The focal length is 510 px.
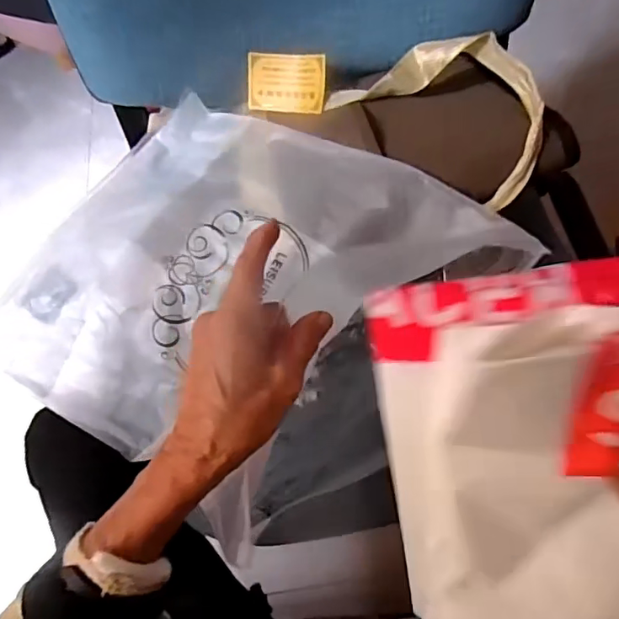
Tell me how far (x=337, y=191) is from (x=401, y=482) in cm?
22.9

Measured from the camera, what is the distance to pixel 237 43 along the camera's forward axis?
20.01 inches

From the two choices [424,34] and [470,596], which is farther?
[424,34]

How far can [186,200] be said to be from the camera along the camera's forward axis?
454 mm

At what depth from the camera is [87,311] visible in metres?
0.454

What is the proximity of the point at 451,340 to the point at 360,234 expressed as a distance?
0.187m

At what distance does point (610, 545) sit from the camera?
25.0 cm

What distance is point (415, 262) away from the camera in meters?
0.396

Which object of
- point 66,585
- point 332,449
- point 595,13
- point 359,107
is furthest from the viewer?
point 595,13

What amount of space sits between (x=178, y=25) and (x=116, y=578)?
18.16 inches

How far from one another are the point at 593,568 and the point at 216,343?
221 mm

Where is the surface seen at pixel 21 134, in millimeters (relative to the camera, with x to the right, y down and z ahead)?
(-712, -433, 1264)

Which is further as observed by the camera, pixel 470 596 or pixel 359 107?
pixel 359 107

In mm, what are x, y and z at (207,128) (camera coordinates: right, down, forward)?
(-103, -183, 516)

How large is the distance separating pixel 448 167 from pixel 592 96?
1.334 meters

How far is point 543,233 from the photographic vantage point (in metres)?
0.558

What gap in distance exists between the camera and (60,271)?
468 mm

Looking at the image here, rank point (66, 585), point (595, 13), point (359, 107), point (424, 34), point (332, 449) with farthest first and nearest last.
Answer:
point (595, 13), point (424, 34), point (359, 107), point (332, 449), point (66, 585)

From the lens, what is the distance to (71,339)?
456 mm

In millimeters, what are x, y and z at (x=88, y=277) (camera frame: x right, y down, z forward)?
(-194, -28, 450)

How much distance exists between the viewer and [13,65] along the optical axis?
137.4 cm

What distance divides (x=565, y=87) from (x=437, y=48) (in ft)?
4.772

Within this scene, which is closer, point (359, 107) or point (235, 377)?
point (235, 377)
